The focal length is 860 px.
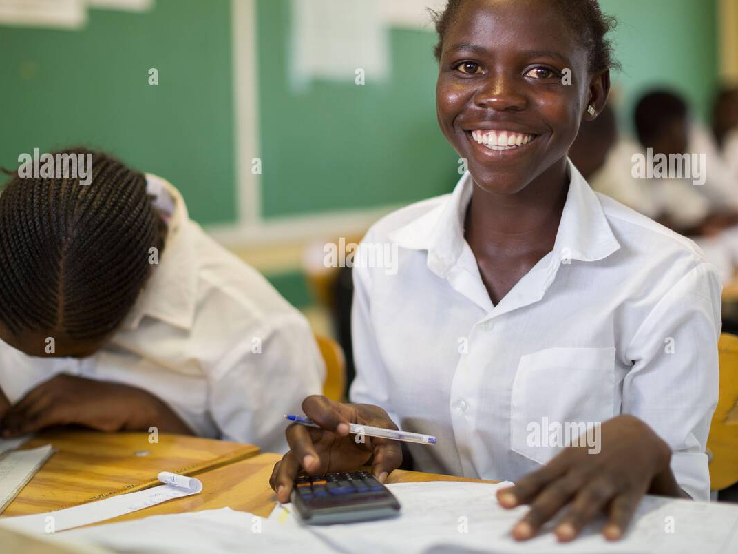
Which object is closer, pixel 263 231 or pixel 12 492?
pixel 12 492

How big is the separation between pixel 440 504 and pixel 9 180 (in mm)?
804

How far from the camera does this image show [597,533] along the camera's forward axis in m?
0.83

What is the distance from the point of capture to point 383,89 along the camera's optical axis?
4421 millimetres

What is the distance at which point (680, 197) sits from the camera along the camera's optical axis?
429cm

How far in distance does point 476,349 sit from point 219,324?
46cm

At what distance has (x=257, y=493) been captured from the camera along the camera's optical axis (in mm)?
1050

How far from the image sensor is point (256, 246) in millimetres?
3806

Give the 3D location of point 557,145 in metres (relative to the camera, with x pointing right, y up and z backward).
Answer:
(0.26, 0.18, -1.18)

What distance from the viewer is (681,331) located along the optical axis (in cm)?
110

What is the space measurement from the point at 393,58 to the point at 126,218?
3407 millimetres

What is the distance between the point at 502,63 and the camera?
3.80 ft

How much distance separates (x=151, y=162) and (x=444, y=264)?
225 centimetres

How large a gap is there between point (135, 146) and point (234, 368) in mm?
2029

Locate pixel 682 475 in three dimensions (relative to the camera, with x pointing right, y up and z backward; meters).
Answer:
(0.38, -0.24, -1.05)

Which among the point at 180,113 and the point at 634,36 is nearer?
the point at 180,113

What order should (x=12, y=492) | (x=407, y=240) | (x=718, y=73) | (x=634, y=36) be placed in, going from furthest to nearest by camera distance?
(x=718, y=73) > (x=634, y=36) > (x=407, y=240) > (x=12, y=492)

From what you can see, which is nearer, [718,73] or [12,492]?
[12,492]

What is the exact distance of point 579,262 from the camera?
121 cm

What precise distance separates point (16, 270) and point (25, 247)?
0.03 metres

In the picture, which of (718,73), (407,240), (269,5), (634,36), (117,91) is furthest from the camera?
(718,73)

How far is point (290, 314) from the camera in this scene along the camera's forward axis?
4.89ft

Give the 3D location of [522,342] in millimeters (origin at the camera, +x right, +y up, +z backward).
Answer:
(215, -91, -1208)
